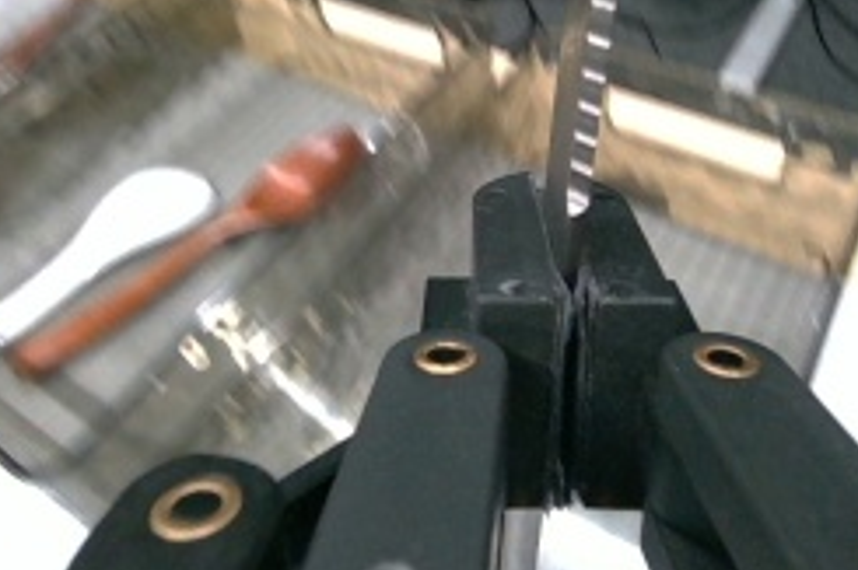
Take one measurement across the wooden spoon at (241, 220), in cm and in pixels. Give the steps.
Real span ≈ 18.0 cm
Edge pixels: (19, 369), (363, 140)
Span in the image = sqrt((363 - 19)^2 + (369 - 140)^2) = 413 px
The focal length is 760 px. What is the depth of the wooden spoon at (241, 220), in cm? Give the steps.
Depth = focal length * real span / span in the image = 760 * 18.0 / 413 = 33.1 cm
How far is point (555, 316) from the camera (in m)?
0.075
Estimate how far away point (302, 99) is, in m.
0.441
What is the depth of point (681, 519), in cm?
6.9
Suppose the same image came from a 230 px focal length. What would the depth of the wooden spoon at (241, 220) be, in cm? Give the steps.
Depth = focal length * real span / span in the image = 230 * 18.0 / 413 = 10.0 cm
